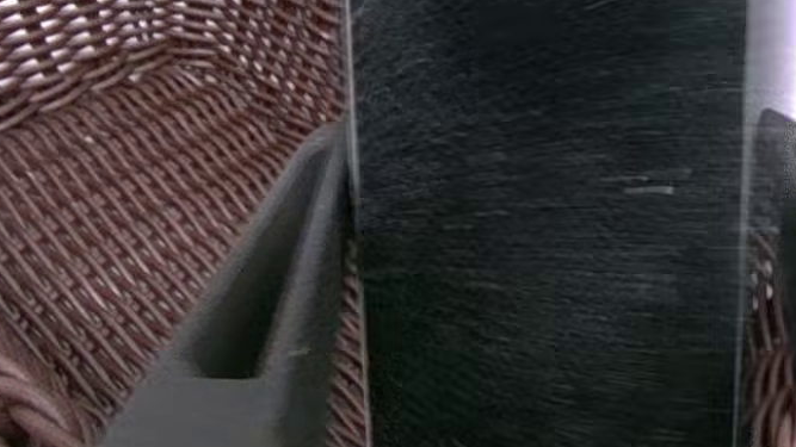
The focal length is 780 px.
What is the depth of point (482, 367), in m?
0.10
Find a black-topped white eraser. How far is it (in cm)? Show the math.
Pixel: (551, 134)
Edge pixels: (356, 182), (742, 177)
Size in pixels = √((742 - 356)² + (182 - 177)²) = 386 px
Physical size ≈ 4.7 cm
Distance from the camera = focal length × physical size / size in pixels = 780 × 4.7 / 386 = 9.5 cm
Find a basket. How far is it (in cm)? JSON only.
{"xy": [12, 99], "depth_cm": 27.1}
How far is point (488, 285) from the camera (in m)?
0.10
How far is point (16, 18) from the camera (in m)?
0.26
